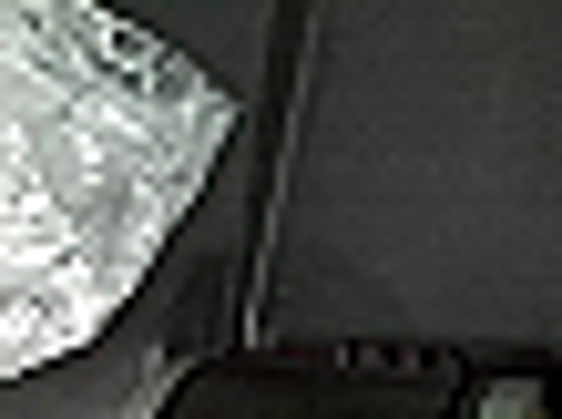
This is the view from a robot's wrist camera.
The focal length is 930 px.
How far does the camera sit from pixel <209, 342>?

50.7 cm

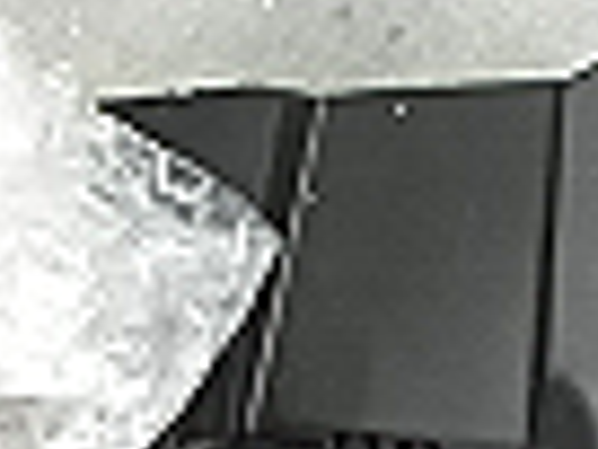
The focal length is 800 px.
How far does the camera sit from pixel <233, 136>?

56.1 cm

